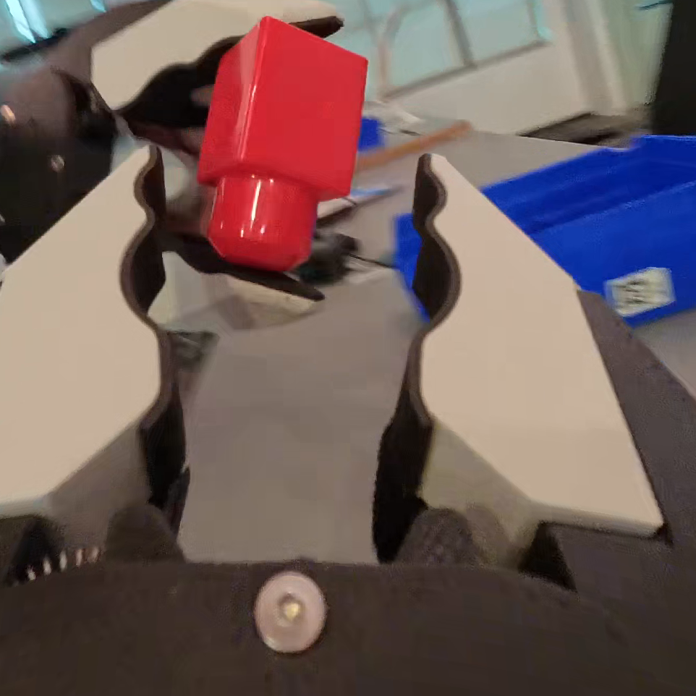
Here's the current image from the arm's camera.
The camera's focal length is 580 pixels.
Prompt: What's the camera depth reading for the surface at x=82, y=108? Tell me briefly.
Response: The range from the camera to the surface at x=82, y=108 is 18.4 centimeters.

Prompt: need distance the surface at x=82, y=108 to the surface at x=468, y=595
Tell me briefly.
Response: The Euclidean distance from the surface at x=82, y=108 to the surface at x=468, y=595 measures 19.4 centimeters.

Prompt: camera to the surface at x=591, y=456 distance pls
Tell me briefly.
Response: The distance from the camera to the surface at x=591, y=456 is 7.5 centimeters.

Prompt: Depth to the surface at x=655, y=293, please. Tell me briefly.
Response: From the lens, the surface at x=655, y=293 is about 48.0 centimeters away.

